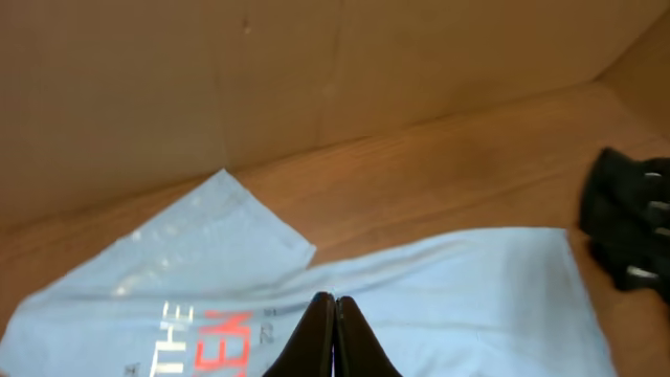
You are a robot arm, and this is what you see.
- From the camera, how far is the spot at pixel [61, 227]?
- roughly 16.7 in
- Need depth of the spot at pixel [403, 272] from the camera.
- roughly 17.8 in
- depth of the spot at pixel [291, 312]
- roughly 16.1 in
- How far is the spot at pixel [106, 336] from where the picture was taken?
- roughly 14.5 in
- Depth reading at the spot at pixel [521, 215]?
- roughly 20.8 in
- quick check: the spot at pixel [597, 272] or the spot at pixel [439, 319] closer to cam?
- the spot at pixel [439, 319]
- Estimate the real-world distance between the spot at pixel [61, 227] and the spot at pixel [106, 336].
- roughly 6.2 in
